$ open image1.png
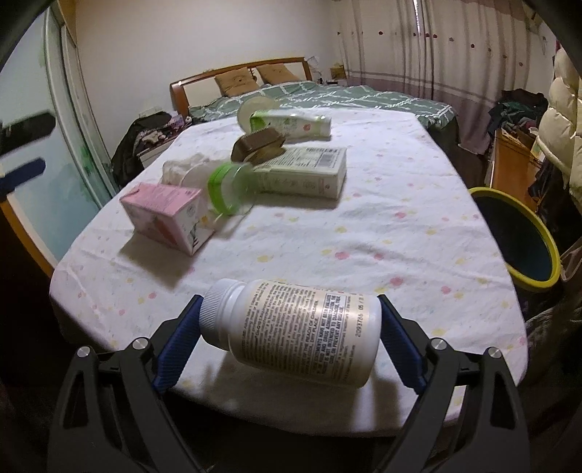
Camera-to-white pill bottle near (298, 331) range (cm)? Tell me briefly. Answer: Roughly 8 cm from the viewpoint.
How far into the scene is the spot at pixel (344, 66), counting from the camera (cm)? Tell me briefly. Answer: 264 cm, roughly.
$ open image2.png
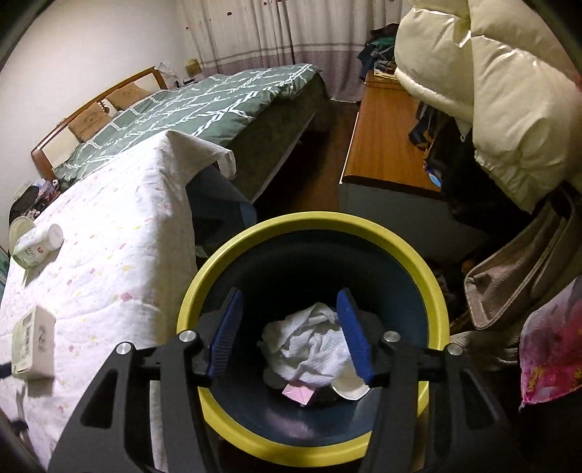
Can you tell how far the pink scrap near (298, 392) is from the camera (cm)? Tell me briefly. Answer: 25 cm from the camera.
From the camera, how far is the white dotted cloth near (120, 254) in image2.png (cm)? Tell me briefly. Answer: Roughly 17 cm from the viewpoint.
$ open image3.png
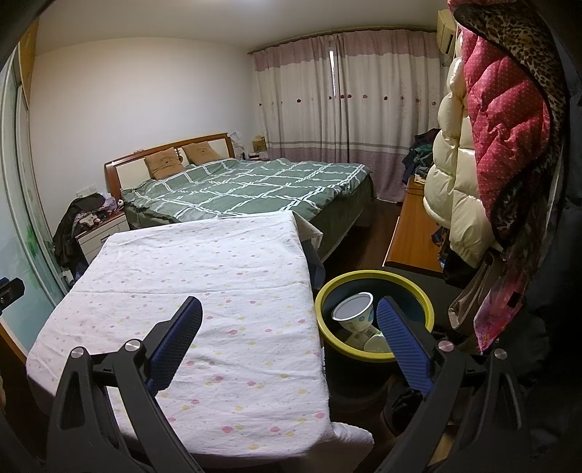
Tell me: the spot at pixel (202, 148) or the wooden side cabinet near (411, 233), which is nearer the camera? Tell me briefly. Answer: The wooden side cabinet near (411, 233) sits closer.
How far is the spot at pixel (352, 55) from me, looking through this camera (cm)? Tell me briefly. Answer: It's 221 cm away.
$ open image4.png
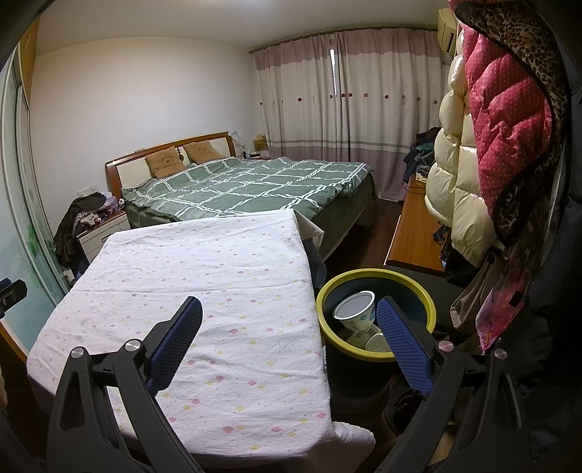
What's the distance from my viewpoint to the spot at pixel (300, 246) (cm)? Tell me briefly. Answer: Roughly 49 cm from the viewpoint.
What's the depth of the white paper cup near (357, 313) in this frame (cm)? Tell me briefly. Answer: It's about 39 cm away.
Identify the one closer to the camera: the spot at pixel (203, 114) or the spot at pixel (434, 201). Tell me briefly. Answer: The nearer one is the spot at pixel (434, 201).
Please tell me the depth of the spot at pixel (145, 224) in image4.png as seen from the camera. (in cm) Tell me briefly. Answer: Roughly 160 cm from the viewpoint.
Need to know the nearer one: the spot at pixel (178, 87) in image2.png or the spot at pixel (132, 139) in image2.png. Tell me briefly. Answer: the spot at pixel (132, 139) in image2.png
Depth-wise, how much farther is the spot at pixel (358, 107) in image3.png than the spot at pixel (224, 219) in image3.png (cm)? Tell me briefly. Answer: It's 194 cm deeper.
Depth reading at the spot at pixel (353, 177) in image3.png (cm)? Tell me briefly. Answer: Its depth is about 178 cm.
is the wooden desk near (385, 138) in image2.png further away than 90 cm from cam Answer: Nope
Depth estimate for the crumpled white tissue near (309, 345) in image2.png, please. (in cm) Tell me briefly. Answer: 25 cm from the camera.
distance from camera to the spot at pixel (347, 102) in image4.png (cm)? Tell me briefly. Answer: Looks like 259 cm.
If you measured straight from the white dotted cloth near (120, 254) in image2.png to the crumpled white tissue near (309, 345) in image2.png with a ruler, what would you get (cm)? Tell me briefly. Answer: Around 24 cm, point to point.
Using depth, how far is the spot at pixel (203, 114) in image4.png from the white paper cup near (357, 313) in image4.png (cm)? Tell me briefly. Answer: Just about 323 cm.
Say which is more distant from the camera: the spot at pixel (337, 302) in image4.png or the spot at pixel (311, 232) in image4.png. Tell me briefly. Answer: The spot at pixel (311, 232) in image4.png is farther.
